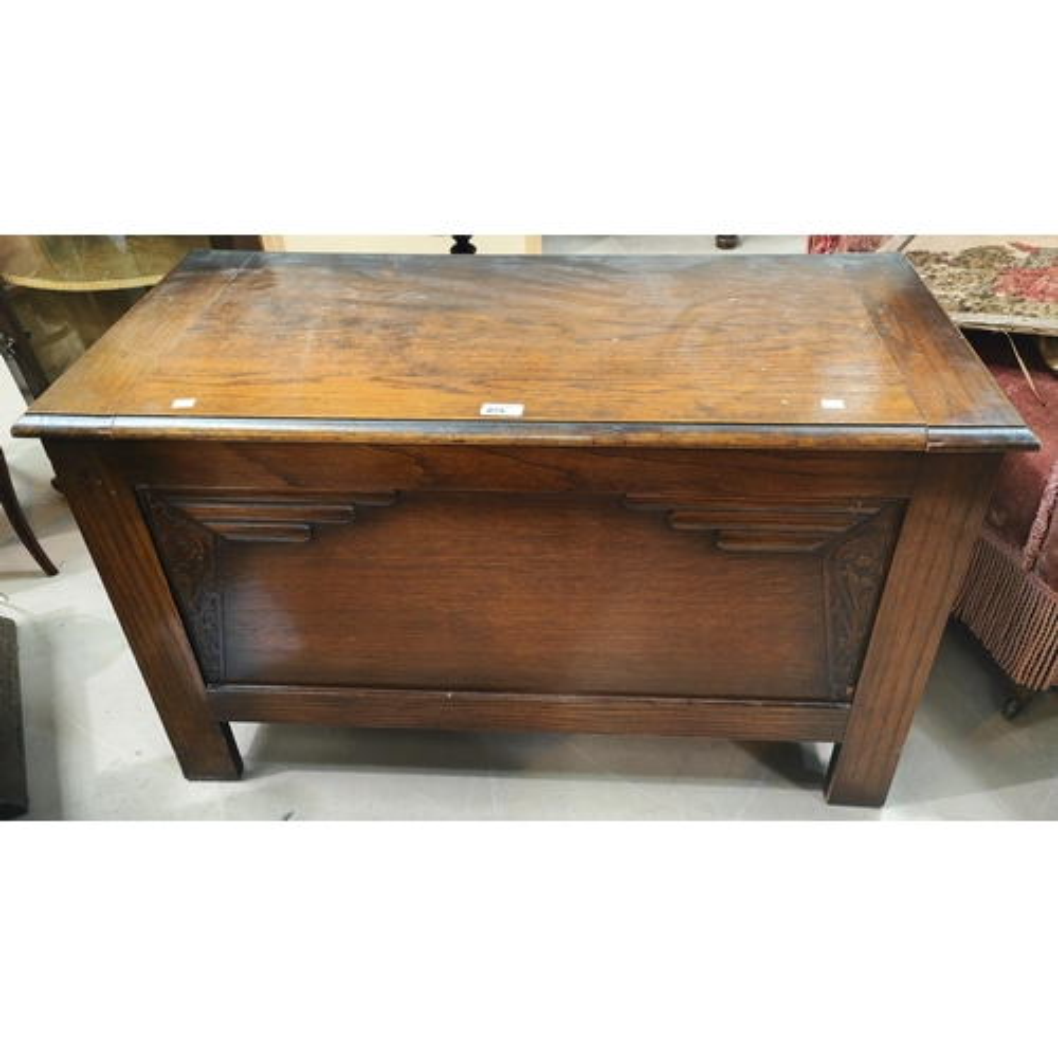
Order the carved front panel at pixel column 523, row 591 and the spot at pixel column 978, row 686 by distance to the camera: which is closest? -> The carved front panel at pixel column 523, row 591 sits closer.
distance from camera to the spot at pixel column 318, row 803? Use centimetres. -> It's about 162.0 centimetres away.
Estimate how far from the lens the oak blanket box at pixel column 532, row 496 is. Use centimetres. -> About 134.5 centimetres.
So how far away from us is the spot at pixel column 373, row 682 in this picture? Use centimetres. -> Around 152.9 centimetres.
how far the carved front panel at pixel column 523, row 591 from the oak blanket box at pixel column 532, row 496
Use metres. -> Estimated: 0.132 metres.
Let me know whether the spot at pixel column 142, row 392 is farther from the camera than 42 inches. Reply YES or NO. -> YES
